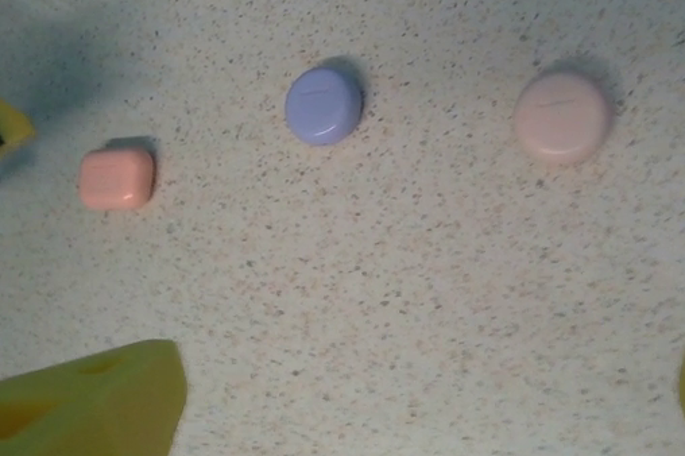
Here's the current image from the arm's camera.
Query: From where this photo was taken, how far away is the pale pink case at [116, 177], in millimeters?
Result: Approx. 367 mm
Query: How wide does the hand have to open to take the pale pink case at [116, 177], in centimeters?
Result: Approx. 4.1 cm
